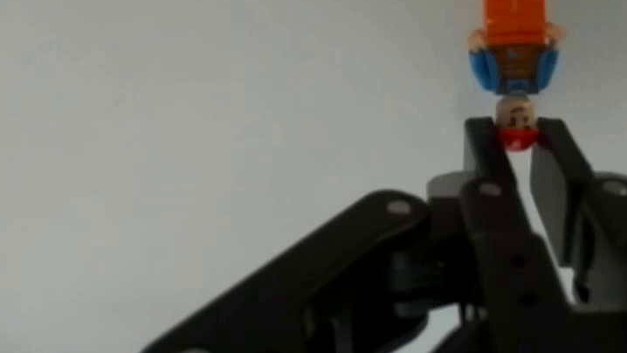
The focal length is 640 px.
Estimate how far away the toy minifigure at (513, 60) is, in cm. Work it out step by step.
True size ~ 2.2 cm
Edge pixels: (469, 49), (553, 70)
Size in the image = sqrt((553 - 469)**2 + (70 - 49)**2) = 87 px
Distance from the camera = focal length * true size / size in the image = 640 * 2.2 / 87 = 16.2 cm
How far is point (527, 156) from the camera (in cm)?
19.1
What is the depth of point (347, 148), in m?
0.193
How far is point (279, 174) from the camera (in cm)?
19.6
